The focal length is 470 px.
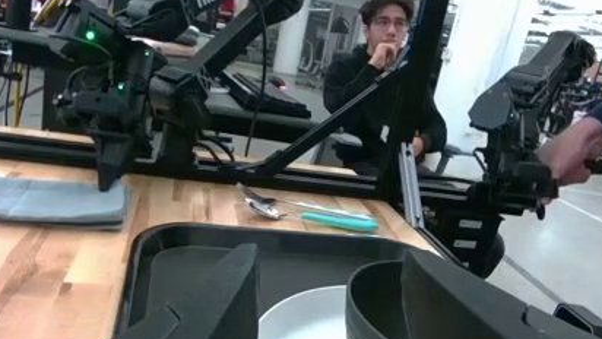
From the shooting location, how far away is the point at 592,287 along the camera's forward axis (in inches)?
108.04

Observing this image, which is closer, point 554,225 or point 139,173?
point 139,173

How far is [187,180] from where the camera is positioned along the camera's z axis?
0.752 m

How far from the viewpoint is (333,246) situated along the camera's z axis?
58.2cm

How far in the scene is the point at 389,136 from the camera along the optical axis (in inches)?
32.17

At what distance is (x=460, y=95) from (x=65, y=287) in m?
3.826

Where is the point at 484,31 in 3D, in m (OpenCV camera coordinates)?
(1.426, -1.075, 3.745)

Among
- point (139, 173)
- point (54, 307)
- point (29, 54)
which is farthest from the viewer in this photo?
point (29, 54)

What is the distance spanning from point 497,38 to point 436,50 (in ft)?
11.069

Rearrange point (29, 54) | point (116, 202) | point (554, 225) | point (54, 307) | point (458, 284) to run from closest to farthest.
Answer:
point (458, 284) → point (54, 307) → point (116, 202) → point (29, 54) → point (554, 225)

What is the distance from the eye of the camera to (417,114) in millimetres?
792

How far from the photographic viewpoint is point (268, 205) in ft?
2.290

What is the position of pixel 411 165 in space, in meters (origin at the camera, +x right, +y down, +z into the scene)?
(0.188, -0.006, 0.818)

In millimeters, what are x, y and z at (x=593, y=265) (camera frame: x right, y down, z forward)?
(1889, 619, 3064)

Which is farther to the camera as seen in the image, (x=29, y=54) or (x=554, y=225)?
(x=554, y=225)

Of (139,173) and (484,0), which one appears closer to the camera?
(139,173)

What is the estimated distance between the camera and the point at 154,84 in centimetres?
67.4

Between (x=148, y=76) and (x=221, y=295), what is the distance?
591 mm

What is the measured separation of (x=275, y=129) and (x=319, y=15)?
4.016 metres

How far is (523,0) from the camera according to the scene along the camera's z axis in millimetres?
3628

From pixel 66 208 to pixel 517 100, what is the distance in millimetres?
673

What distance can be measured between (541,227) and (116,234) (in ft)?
11.950

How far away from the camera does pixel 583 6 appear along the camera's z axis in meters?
4.730
